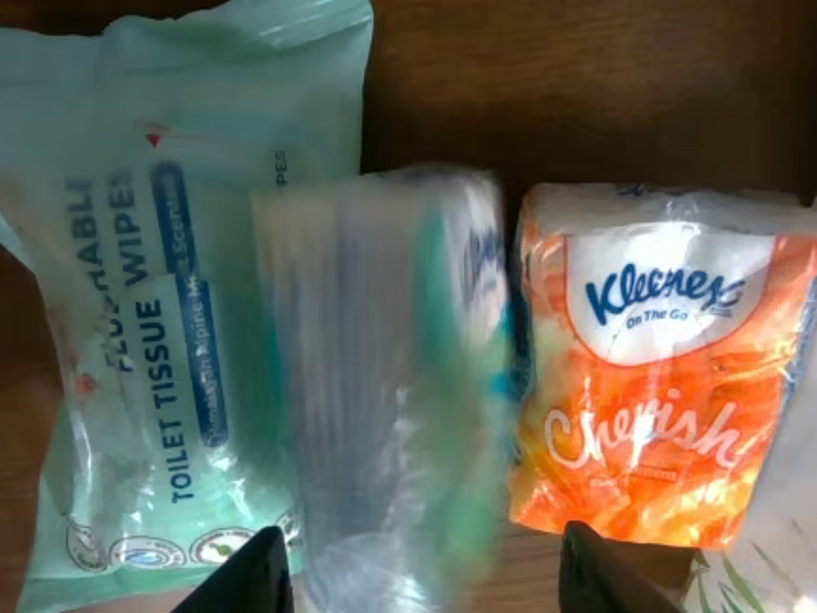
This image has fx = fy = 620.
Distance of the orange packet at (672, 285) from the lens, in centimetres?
Close to 10.1 cm.

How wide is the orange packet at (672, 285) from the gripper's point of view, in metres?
I'd say 0.048 m.

